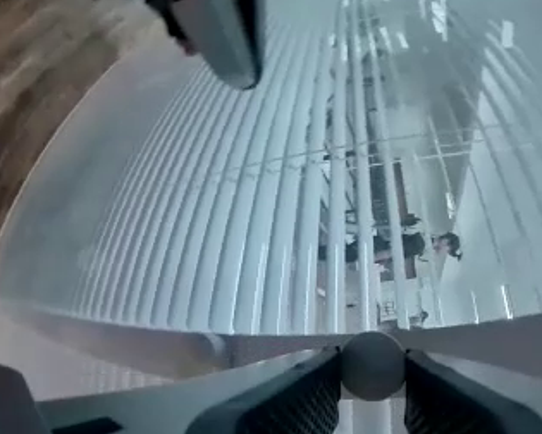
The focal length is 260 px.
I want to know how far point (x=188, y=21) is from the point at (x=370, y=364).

205 mm

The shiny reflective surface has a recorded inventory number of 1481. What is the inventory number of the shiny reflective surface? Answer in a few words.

1481

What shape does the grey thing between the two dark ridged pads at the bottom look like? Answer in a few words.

Round, like a ball

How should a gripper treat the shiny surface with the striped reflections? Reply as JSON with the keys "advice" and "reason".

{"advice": "Touch it gently and avoid dragging hard parts across it", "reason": "The glossy surface could get scratched"}

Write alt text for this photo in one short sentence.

A wrist camera view of a gripper close to a glossy surface that reflects the room.

